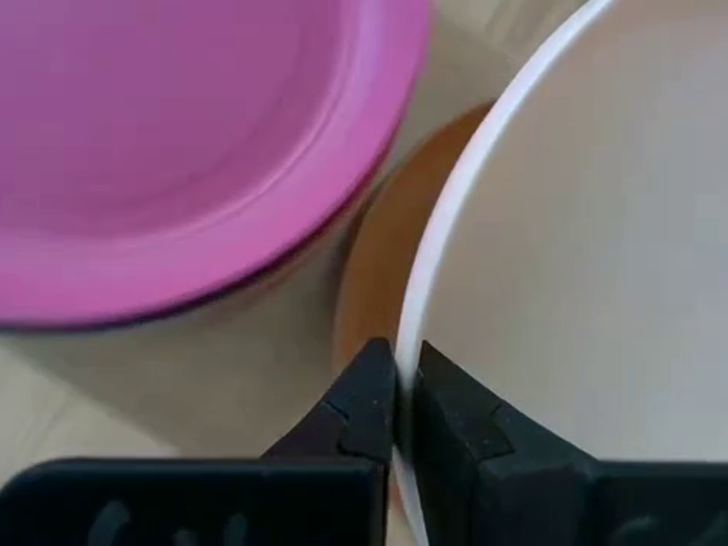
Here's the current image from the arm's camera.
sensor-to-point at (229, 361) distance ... 0.167 m.
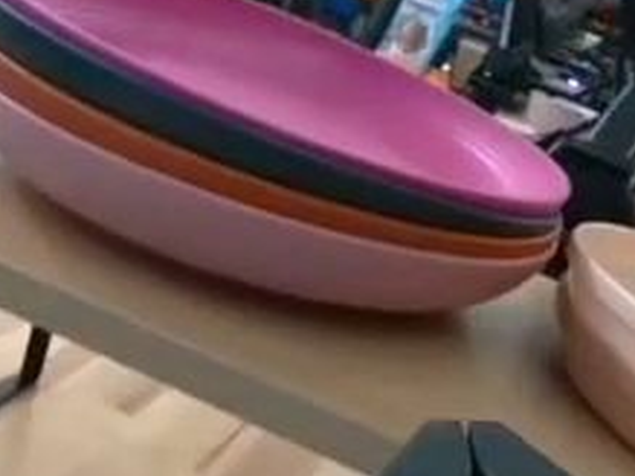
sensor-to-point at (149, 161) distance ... 0.231 m.
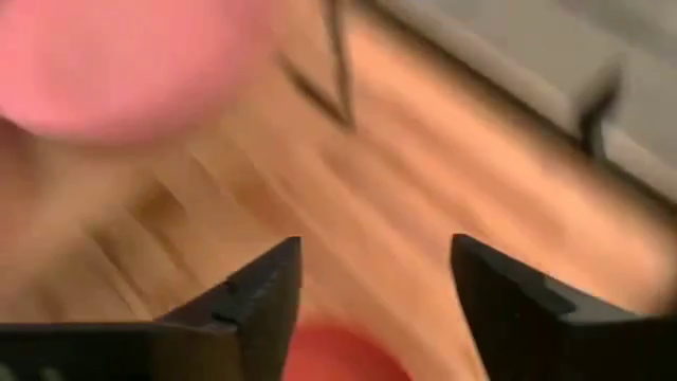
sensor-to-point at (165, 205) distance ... 0.362 m.
